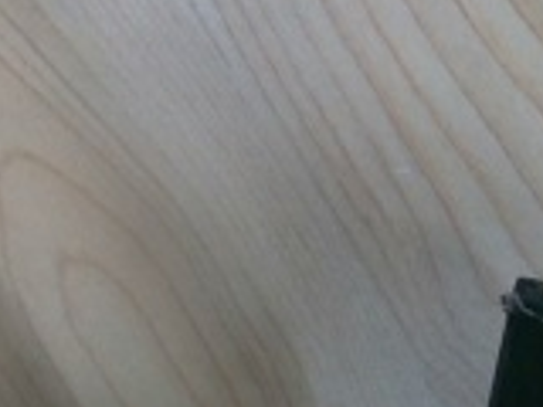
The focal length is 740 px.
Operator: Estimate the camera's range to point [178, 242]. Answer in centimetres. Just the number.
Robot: 13.4
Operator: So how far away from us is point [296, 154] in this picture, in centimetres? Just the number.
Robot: 14.3
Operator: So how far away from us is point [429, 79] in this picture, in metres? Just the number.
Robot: 0.154
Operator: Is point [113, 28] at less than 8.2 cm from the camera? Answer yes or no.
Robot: No
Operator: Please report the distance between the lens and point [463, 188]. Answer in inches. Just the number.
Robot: 5.9
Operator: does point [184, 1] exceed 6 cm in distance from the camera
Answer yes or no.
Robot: Yes
